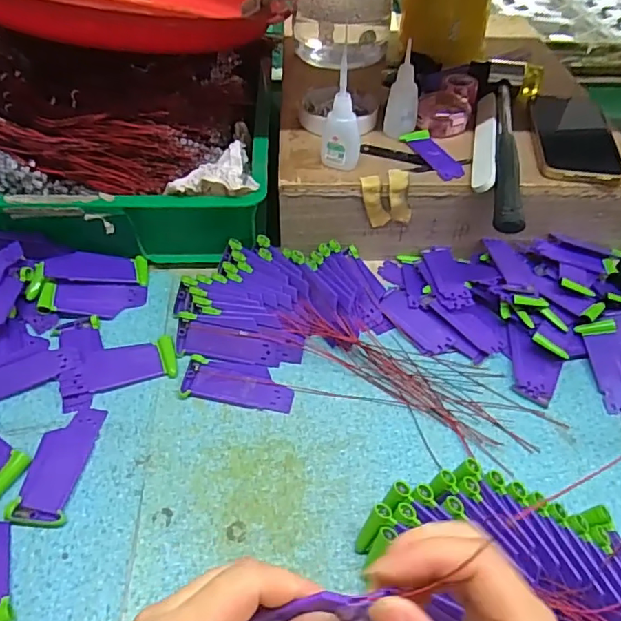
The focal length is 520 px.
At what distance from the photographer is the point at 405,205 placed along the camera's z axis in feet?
1.58

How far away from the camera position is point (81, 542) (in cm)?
34.2

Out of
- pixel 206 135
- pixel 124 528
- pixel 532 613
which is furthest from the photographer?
pixel 206 135

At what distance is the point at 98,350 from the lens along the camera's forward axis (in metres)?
0.44

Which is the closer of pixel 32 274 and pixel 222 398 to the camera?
pixel 222 398

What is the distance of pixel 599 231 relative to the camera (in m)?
0.52

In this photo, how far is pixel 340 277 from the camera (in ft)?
1.53

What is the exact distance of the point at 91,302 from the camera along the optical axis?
1.550ft

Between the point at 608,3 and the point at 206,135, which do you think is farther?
the point at 608,3

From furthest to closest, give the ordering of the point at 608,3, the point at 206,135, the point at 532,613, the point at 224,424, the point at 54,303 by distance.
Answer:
1. the point at 608,3
2. the point at 206,135
3. the point at 54,303
4. the point at 224,424
5. the point at 532,613

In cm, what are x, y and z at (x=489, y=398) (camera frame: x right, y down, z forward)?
(14.4, 7.1, 42.2)

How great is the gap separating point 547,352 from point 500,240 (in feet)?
0.41

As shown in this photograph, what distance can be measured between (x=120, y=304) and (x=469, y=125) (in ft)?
1.26

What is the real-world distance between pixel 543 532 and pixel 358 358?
0.605 ft

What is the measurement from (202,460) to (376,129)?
357 mm

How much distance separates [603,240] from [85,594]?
1.751ft

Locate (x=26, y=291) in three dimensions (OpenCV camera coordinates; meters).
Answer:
(-0.250, -0.017, 0.461)

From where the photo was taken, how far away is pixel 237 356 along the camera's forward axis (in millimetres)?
438

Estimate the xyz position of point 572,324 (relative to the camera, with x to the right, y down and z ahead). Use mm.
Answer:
(225, 12, 451)

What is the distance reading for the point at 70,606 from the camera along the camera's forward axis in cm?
31.7

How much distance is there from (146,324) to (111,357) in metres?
0.05

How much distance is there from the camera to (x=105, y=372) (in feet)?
1.40

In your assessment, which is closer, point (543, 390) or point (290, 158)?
point (543, 390)
